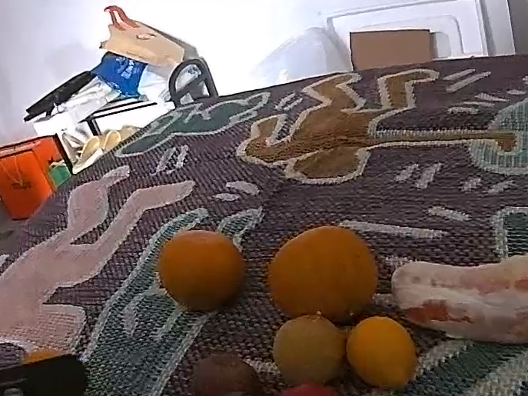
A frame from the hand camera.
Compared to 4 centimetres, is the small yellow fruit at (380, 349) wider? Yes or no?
No
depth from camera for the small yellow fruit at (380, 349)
That's 18.9 centimetres.
